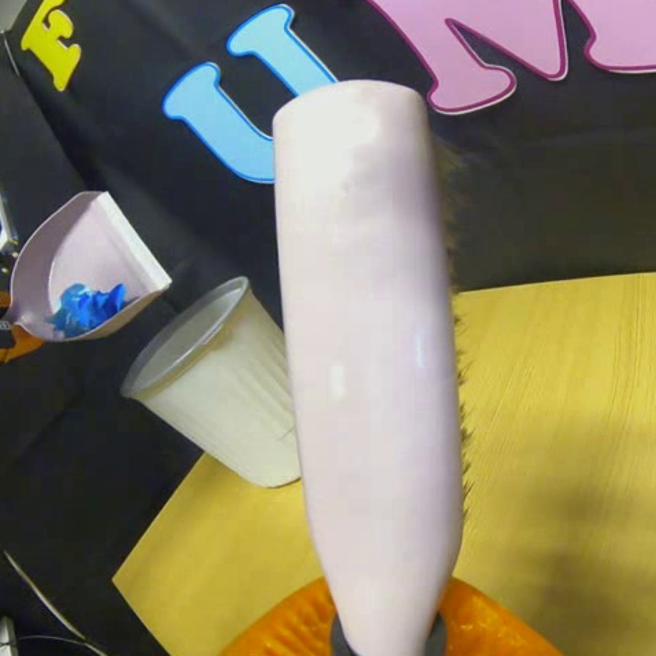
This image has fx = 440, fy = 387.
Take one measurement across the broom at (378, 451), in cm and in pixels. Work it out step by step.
True size ≈ 3.6 cm
Edges: (301, 454), (461, 449)
Size in the image = √((461 - 301)² + (454 - 449)²) = 160 px
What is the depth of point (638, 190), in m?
0.400
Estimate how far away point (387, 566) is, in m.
0.093
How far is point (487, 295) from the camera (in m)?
0.615
